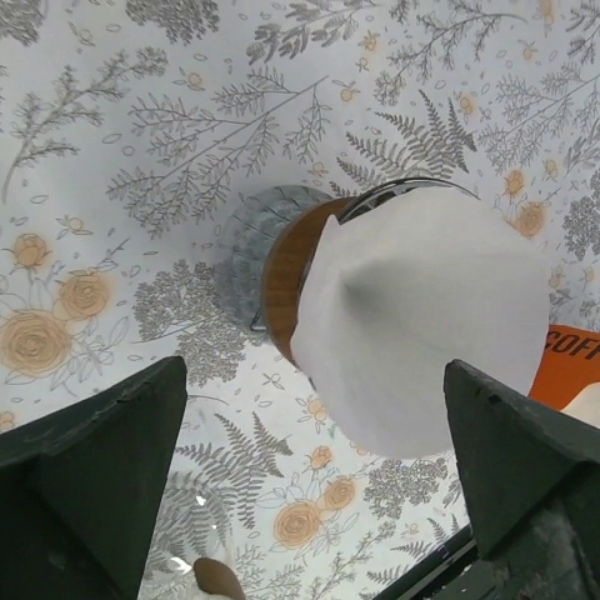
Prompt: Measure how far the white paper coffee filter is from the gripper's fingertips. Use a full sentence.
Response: The fingertips are 4.0 in from the white paper coffee filter.

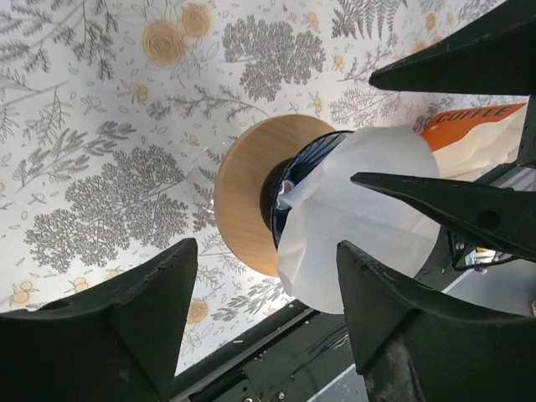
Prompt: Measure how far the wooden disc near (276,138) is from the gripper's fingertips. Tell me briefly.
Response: The fingertips are 3.9 in from the wooden disc.

